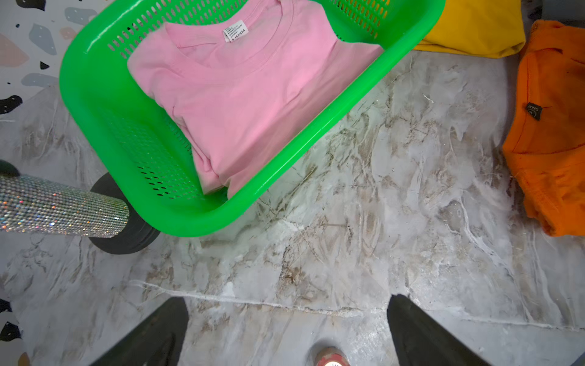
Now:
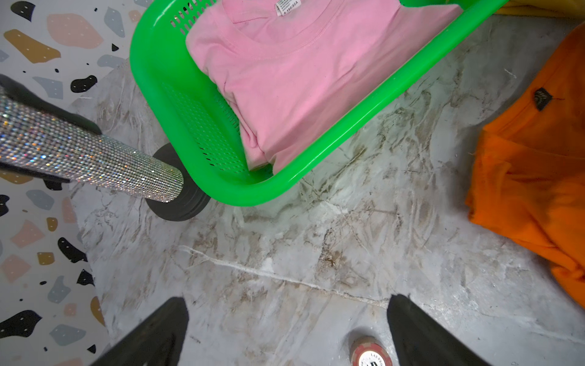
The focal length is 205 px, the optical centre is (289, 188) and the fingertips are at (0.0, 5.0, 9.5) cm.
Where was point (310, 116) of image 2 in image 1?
[262, 139]
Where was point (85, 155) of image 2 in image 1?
out of view
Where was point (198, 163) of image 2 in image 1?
[143, 195]
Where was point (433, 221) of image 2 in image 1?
[378, 230]
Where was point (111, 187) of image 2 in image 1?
[35, 231]
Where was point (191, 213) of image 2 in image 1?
[143, 244]
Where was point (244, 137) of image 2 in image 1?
[197, 161]
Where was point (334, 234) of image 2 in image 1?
[292, 251]
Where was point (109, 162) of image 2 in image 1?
[31, 205]
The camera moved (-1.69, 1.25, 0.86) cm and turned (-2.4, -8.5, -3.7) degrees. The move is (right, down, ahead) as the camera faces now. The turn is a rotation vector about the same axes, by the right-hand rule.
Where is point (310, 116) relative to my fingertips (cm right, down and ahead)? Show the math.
In image 1: (262, 139)
Lens distortion: small
Without the rotation = (262, 139) rotated by (2.4, 8.5, 3.7) degrees = (296, 130)
Parallax in x = 296 - 310 = -14 px
Pixels from centre = 296 - 289 = 7 px
Depth = (focal length * move right - pixels from centre * move ahead) / parallax = (205 * (-1.69) - 7 * 0.86) / (-14) = (-346.45 - 6.02) / (-14) = -352.47 / (-14) = 25.2 cm
Right of the camera ~ 2.6 cm
Down from the camera ~ -8.2 cm
From the fingertips = (right, down, depth) - fingertips = (2.6, -8.2, 25.2) - (0.0, 5.0, 9.5) = (2.6, -13.2, 15.7) cm
Is that point where the fingertips would close? no
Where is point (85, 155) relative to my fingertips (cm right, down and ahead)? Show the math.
In image 1: out of view, so can't triangulate
Depth ~ 13.9 cm
Right of the camera ~ -13.9 cm
Down from the camera ~ -2.1 cm
From the fingertips = (right, down, depth) - fingertips = (-13.9, -2.1, 13.9) - (0.0, 5.0, 9.5) = (-13.9, -7.1, 4.4) cm
Is that point where the fingertips would close? no
